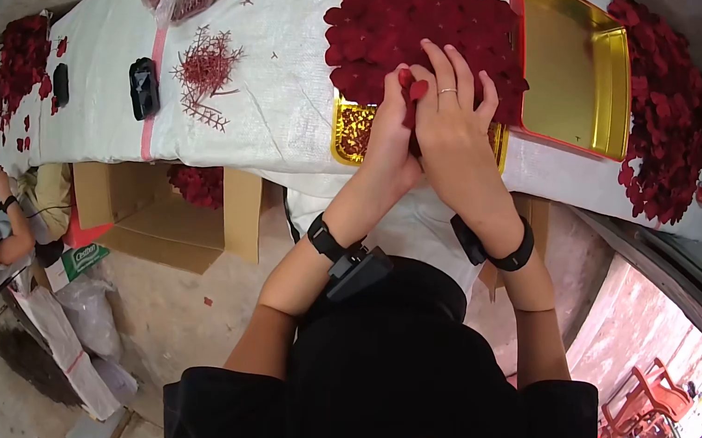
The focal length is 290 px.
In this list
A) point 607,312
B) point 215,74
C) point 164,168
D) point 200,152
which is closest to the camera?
point 215,74

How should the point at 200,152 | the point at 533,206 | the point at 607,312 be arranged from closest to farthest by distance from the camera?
the point at 200,152 → the point at 533,206 → the point at 607,312

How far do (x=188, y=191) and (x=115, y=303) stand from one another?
1.158 m

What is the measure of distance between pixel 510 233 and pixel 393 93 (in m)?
0.170

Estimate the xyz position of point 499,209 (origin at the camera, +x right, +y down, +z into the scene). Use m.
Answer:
(0.133, -0.010, 0.233)

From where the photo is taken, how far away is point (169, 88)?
0.371 m

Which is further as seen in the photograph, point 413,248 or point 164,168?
point 164,168

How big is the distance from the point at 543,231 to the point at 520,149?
0.423 metres

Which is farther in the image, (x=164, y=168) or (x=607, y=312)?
(x=607, y=312)

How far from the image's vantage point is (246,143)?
39.0 cm

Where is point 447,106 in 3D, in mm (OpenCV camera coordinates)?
(84, -100, 229)

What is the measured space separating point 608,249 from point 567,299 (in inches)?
13.83

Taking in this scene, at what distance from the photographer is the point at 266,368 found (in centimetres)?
22.4

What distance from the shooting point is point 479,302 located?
1.143 metres

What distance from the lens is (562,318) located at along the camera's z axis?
3.960 ft

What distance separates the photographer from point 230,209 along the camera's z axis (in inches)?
25.76

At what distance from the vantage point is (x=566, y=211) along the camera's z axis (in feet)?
3.218

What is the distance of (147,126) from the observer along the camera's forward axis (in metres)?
0.389

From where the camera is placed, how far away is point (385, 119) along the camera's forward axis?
0.248m

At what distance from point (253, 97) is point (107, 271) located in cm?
163.5

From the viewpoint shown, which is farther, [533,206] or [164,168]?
[164,168]

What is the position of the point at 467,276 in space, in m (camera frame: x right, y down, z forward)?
(0.186, 0.092, 0.427)

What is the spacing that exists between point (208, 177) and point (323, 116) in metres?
0.709
